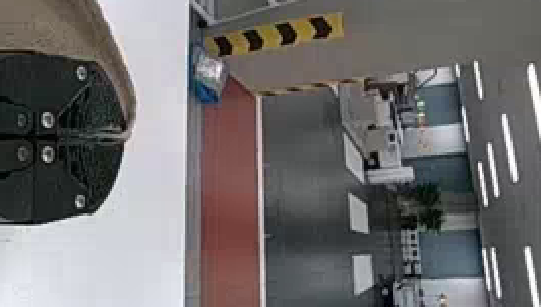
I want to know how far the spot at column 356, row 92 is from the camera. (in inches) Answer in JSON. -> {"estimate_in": 280.3}
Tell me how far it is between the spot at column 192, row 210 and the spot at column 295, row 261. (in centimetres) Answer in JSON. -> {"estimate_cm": 184.7}
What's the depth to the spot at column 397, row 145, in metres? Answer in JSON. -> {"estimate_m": 9.242}
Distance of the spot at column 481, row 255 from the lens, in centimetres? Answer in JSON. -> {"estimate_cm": 1288.2}
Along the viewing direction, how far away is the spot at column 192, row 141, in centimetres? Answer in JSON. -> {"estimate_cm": 231.3}
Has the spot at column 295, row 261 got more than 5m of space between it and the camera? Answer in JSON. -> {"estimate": false}
